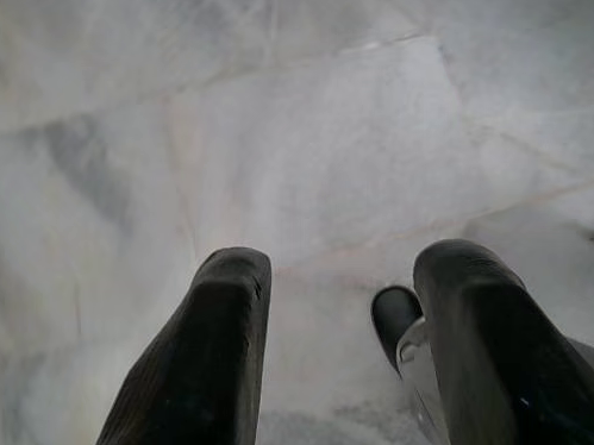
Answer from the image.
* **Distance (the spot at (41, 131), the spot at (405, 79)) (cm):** 52.5
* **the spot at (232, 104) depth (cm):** 66.5
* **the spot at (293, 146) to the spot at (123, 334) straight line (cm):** 35.3
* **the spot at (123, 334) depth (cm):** 68.3
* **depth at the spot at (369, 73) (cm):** 63.5
